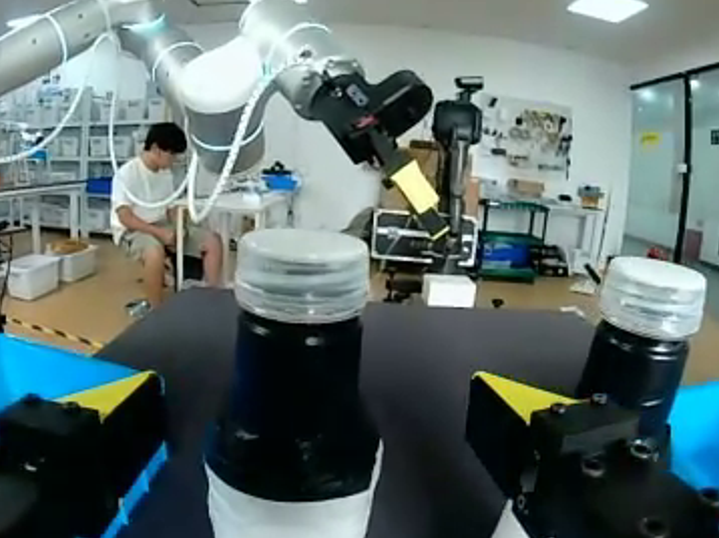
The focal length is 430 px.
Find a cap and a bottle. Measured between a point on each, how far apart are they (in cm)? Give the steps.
Cap: at (302, 276), depth ≈ 10.8 cm
Bottle: at (292, 450), depth ≈ 11.0 cm
Gap across the image ≈ 5.1 cm
Depth gap = 11.0 − 10.8 = 0.2 cm
Straight-line distance = √(gap across the image² + depth gap²) = √(5.1² + 0.2²) = 5.1 cm
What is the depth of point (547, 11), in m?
3.183
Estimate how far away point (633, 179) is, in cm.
396.7
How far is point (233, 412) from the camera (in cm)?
11.9
